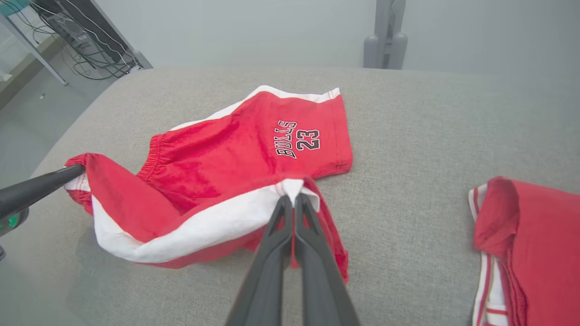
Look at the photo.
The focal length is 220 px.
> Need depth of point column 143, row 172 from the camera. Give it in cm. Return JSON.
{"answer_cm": 31.4}
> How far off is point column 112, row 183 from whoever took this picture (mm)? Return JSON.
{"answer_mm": 200}
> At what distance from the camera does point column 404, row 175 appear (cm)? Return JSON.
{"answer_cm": 24.9}
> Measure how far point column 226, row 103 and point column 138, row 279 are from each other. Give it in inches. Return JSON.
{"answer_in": 11.2}
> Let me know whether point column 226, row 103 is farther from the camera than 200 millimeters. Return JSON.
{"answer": true}
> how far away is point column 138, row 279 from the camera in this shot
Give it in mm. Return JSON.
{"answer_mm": 262}
